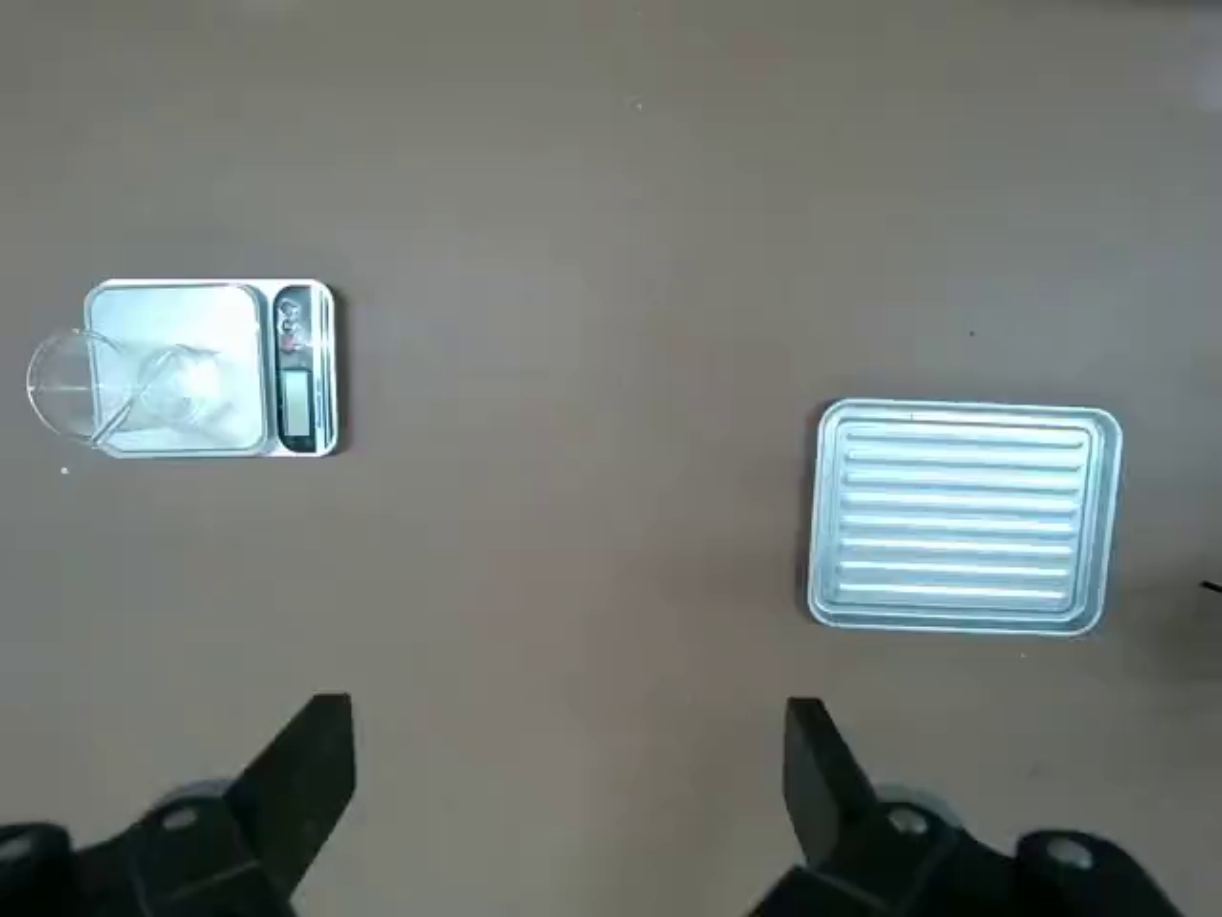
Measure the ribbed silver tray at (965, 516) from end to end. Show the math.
Real size ≈ 25.8 cm
Opposite edges: (813, 510), (1111, 525)
Size in pixels = √((1111 − 813)² + (525 − 510)²) = 298 px
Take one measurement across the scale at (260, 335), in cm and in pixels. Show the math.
Real size ≈ 14.7 cm
Opposite edges: (211, 279), (211, 455)
Size in pixels = 455 − 279 = 176 px
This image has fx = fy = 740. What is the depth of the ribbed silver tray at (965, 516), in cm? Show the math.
Depth = focal length × real size ÷ size in pixels = 740 × 25.8 ÷ 298 = 64.1 cm
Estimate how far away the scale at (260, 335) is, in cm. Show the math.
Depth = focal length × real size ÷ size in pixels = 740 × 14.7 ÷ 176 = 61.8 cm
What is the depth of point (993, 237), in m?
0.61
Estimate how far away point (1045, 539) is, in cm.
64.1
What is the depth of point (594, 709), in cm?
66.8
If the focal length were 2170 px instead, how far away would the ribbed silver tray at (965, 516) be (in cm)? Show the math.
Depth = focal length × real size ÷ size in pixels = 2170 × 25.8 ÷ 298 = 187.9 cm
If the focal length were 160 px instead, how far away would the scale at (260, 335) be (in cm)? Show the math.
Depth = focal length × real size ÷ size in pixels = 160 × 14.7 ÷ 176 = 13.4 cm
